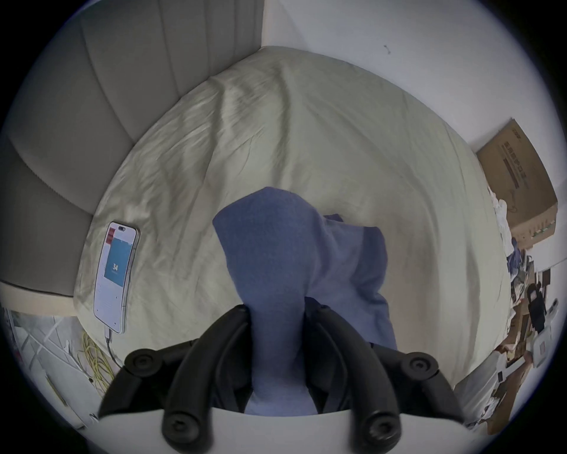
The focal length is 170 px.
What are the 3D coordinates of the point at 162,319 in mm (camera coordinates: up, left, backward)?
(-113, 148, -150)

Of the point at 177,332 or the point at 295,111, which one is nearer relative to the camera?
the point at 177,332

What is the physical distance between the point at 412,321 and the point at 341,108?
0.444m

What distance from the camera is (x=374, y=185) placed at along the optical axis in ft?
0.798

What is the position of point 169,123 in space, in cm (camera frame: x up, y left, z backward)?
(21.2, 23.1, -24.5)

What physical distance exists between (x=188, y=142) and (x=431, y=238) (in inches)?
18.21

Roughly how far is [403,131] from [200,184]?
49.5 centimetres

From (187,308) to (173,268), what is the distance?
0.050m

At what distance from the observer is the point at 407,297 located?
19.1 centimetres

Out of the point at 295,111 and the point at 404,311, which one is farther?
the point at 295,111

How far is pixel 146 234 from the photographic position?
17.6cm

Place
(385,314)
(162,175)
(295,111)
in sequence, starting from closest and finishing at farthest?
(385,314)
(162,175)
(295,111)

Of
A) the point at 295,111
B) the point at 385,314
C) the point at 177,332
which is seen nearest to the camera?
the point at 177,332

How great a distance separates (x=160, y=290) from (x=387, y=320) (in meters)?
0.297

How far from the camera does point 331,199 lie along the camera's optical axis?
0.732 feet

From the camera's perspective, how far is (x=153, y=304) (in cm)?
15.3

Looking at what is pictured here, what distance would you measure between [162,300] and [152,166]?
20.8 centimetres

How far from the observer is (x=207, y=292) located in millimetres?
168

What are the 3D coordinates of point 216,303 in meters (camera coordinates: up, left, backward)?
(-0.085, 0.075, -0.167)

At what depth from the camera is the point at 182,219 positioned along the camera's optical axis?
189 millimetres

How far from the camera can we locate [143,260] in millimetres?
165

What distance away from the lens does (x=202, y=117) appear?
0.831 feet

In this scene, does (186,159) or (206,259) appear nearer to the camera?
(206,259)
